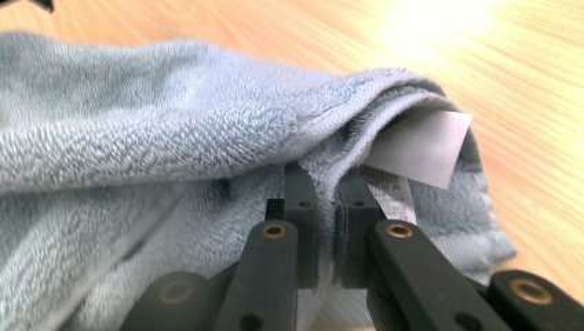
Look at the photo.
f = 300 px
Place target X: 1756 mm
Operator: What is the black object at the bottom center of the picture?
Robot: It is a gripper with two black fingers.
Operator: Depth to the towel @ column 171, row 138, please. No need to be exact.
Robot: 9 cm
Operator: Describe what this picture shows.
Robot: A black gripper is pinching a fold of a grayish-blue towel with white tags on a light wood-grain surface.
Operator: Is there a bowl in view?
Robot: No, there isn't one.
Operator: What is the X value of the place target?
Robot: The X value of the place target is 1756 mm.
